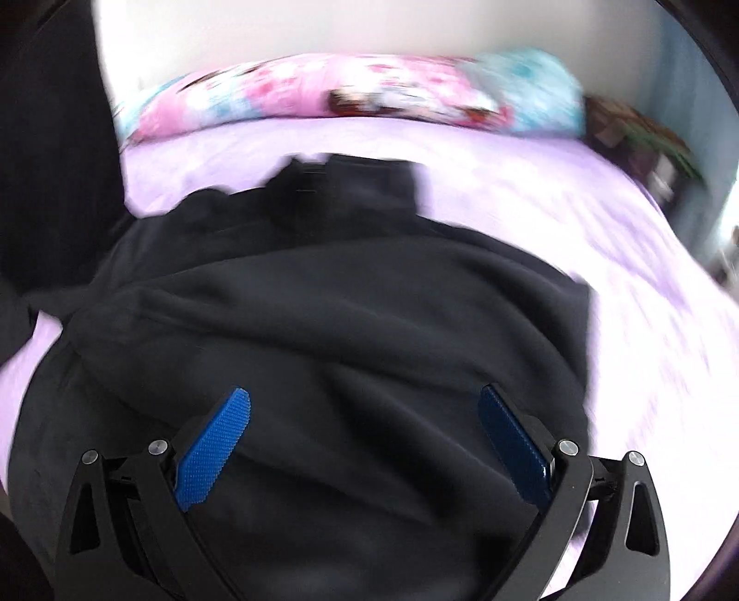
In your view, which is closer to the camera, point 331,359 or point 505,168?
point 331,359

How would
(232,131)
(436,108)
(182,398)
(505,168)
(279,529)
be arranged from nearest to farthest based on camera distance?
(279,529) → (182,398) → (505,168) → (436,108) → (232,131)

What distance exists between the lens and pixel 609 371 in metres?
0.204

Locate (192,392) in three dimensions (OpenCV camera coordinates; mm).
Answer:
(-135, 62, 194)

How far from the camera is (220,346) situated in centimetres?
21.1

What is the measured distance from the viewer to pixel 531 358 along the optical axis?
16.6 centimetres

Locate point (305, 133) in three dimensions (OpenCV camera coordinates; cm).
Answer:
(-15.0, -47.1, 64.2)

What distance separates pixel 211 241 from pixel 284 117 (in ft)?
2.140

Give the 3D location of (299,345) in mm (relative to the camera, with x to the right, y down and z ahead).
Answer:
(-44, 21, 195)

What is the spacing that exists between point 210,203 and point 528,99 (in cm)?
81.0

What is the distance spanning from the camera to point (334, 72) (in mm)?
609

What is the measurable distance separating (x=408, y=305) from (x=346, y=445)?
0.101 m

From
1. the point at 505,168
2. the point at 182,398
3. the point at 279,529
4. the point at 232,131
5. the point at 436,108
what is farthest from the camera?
the point at 232,131

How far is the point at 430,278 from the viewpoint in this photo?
0.204 m

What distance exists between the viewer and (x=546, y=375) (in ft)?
0.521

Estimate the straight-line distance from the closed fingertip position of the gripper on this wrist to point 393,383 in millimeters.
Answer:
54

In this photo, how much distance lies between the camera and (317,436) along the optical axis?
0.174 meters

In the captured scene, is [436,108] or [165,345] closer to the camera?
[165,345]

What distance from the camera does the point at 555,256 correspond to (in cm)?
31.1

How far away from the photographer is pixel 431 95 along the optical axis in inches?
23.48

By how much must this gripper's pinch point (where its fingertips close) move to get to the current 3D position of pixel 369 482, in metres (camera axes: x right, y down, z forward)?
(0.003, 0.068, 0.029)

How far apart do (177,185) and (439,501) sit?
2.370 feet

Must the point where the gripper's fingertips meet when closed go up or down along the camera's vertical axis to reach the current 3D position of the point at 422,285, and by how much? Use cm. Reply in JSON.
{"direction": "up", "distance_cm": 5.6}

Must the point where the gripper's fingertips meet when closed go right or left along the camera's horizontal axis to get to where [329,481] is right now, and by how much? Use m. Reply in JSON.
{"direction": "left", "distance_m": 0.022}

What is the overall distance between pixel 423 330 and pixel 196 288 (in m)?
0.197

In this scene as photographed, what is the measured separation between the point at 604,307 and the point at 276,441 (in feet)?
1.181

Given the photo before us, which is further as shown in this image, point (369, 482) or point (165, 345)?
point (165, 345)
